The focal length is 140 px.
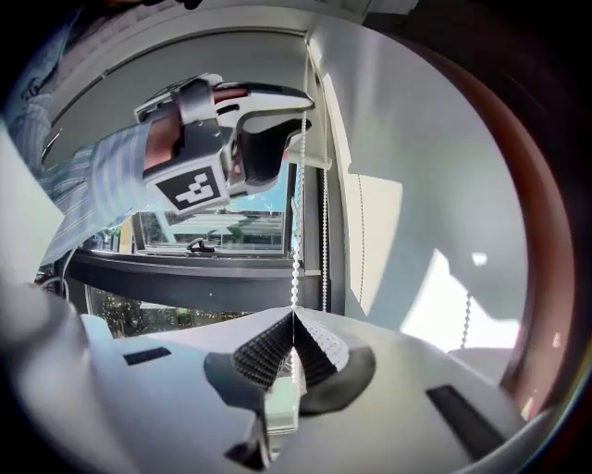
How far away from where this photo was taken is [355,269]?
0.741 feet

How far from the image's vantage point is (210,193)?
0.346 ft

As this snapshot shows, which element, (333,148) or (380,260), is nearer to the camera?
(380,260)

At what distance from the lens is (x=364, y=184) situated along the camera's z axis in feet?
0.666

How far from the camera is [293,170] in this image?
22.43 inches

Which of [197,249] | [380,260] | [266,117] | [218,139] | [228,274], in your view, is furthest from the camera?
[197,249]

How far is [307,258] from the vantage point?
0.272m

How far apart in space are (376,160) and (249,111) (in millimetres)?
177

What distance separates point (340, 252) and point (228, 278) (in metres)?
0.221

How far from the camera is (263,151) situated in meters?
0.134

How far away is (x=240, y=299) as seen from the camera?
24.7cm

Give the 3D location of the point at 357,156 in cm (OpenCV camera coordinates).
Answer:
(10.9, -14.2, 21.6)

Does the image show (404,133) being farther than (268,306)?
No

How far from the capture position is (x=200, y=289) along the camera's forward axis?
235 millimetres

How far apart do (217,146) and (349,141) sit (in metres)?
0.261

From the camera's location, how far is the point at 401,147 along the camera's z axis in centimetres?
12.7

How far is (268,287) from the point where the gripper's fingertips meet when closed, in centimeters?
16.6

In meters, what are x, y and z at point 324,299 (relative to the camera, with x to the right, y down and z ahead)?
(0.057, 0.126, 0.264)

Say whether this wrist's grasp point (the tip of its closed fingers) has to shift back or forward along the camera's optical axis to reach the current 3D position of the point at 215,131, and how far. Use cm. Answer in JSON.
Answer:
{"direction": "back", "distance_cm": 2.9}

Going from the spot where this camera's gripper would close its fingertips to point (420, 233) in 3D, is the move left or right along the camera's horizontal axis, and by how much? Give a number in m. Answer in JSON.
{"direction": "right", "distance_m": 0.135}

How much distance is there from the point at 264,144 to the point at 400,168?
0.161 m

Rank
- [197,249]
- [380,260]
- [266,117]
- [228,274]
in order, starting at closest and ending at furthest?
[266,117]
[380,260]
[228,274]
[197,249]

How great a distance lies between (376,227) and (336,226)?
0.092m

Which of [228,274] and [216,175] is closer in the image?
[216,175]

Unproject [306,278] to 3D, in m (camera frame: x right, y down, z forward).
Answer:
(0.022, 0.084, 0.277)

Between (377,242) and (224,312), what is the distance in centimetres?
30.0

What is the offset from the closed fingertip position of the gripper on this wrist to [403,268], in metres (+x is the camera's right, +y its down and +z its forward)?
(0.130, -0.017, 0.027)
